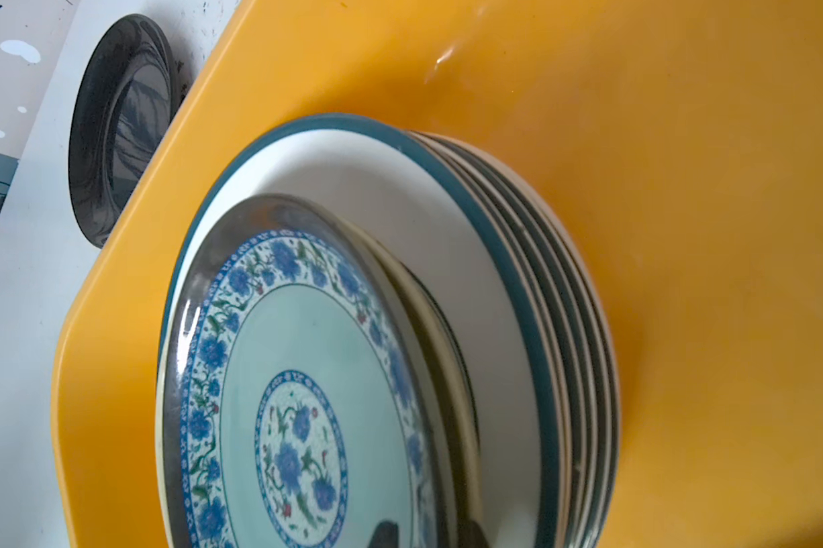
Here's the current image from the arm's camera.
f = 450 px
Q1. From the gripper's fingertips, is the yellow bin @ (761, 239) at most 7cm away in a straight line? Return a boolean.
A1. False

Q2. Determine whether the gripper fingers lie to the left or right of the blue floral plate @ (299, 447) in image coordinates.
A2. Right

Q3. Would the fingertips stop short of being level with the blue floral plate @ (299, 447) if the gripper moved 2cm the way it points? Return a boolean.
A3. True

